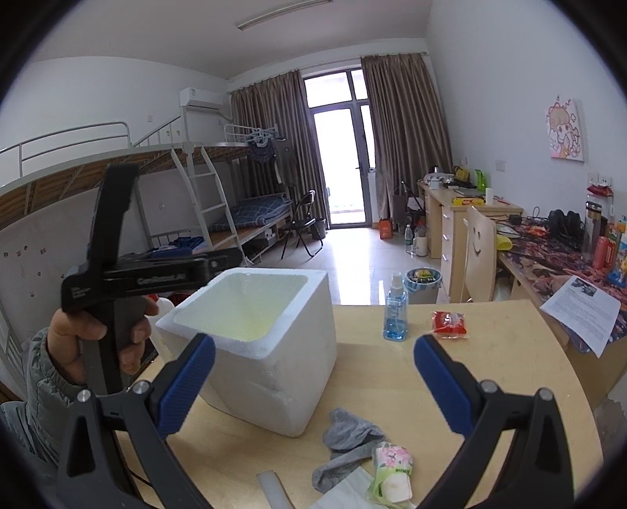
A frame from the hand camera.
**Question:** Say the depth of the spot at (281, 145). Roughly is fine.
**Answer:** 318 cm from the camera.

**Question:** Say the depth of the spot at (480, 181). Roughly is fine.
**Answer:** 177 cm from the camera.

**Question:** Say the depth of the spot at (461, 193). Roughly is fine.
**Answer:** 176 cm from the camera.

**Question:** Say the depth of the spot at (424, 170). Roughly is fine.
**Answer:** 302 cm from the camera.

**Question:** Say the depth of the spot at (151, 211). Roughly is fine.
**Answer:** 231 cm from the camera.

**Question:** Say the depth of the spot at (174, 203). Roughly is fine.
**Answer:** 265 cm from the camera.

